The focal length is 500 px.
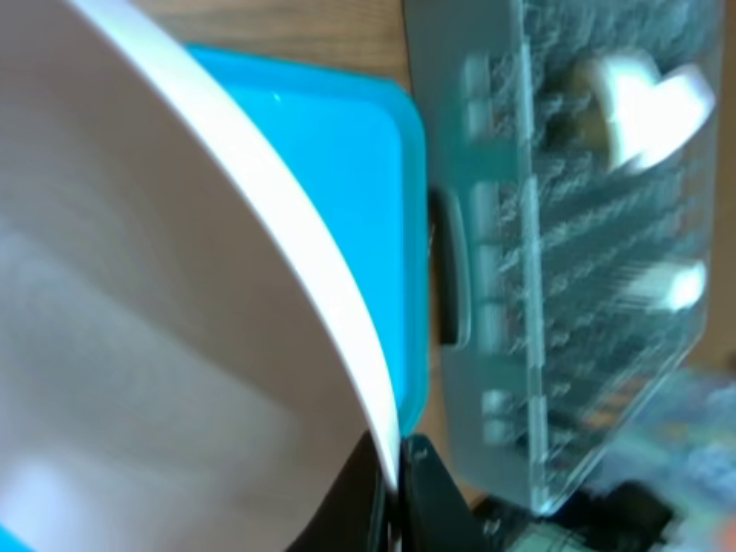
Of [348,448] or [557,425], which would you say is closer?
[348,448]

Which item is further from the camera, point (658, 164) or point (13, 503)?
point (658, 164)

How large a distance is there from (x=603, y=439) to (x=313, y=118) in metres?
0.490

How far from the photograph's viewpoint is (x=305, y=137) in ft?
1.148

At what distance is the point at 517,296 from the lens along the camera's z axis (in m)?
0.404

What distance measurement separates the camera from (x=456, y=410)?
0.486 m

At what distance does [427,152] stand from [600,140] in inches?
7.06

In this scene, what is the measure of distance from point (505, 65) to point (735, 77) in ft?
2.362

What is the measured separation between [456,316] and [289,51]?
10.08 inches

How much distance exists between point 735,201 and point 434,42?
0.752 meters

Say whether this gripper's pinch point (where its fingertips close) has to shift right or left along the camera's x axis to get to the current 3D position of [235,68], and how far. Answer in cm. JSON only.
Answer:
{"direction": "left", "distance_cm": 8.3}

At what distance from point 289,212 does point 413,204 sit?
351 mm

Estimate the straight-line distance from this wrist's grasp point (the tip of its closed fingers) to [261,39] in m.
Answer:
0.302

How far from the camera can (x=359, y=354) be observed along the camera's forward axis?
0.248 ft

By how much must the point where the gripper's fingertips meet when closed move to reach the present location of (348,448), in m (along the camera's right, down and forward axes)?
(-0.008, 0.002, 0.009)

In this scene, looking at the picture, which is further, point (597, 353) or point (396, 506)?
point (597, 353)

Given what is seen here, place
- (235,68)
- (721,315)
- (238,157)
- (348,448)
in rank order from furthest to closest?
(721,315) > (235,68) > (348,448) > (238,157)

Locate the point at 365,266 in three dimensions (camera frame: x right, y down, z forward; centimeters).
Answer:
(-0.1, -0.8, 40.1)

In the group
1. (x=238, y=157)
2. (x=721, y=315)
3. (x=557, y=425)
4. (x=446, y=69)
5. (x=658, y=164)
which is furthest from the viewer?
(x=721, y=315)

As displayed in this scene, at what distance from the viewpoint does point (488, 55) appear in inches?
14.17

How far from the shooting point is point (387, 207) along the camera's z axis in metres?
0.409

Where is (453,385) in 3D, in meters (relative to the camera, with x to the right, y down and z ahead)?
(0.083, 0.107, 0.481)

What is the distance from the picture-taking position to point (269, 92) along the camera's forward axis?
328 mm

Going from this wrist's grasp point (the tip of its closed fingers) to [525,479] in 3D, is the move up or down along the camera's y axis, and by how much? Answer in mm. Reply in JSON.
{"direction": "down", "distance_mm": 154}

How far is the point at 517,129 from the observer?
0.361 meters

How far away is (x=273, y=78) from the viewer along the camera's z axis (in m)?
0.322

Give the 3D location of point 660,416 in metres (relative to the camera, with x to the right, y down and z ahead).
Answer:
(0.612, 0.294, 1.004)
